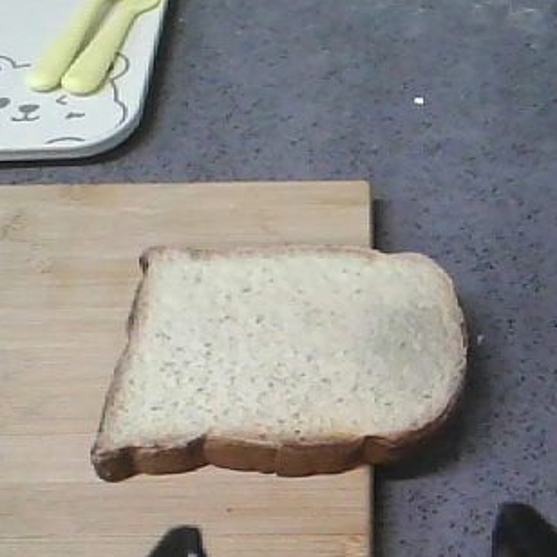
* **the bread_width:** 0.136 m
